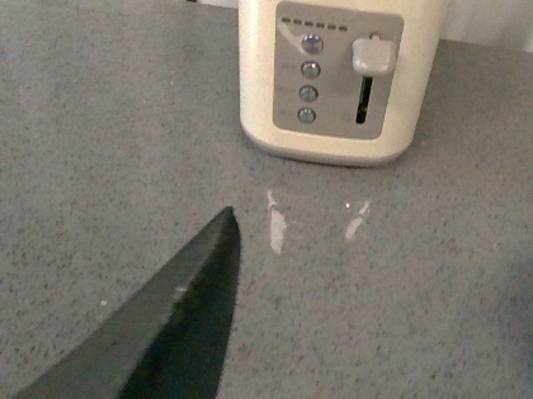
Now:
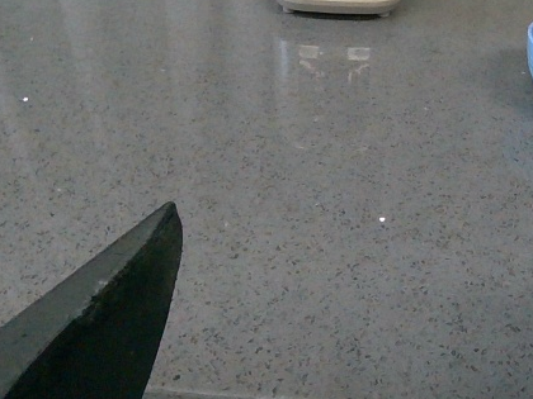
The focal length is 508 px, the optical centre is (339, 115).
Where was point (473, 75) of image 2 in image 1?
[500, 304]
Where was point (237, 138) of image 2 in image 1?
out of view
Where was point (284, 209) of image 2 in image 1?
out of view
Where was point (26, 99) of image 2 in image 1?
out of view
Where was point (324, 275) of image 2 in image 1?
out of view
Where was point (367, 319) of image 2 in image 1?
out of view
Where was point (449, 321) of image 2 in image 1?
out of view
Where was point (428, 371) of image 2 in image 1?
out of view
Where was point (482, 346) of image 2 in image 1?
out of view
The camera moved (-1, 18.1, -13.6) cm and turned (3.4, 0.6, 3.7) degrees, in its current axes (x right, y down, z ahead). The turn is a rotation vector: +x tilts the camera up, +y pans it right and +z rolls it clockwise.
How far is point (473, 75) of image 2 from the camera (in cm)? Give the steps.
Same point in image 1: (500, 304)
Lens distortion: small
Without the rotation = (500, 304) rotated by (-3.4, -0.6, -3.7) degrees = (511, 327)
Shift in y = 327 - 75 = 252 px
Pixels from centre = 327 - 115 = 212 px
Depth = (focal length * move down - pixels from centre * move ahead) / shift = (508 * 18.1 - 212 * (-13.6)) / 252 = (9194.8 - (-2883.2)) / 252 = 12078 / 252 = 47.9 cm
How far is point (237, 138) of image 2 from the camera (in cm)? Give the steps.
Same point in image 1: out of view, so can't triangulate
Depth by eye ~ 37.5 cm
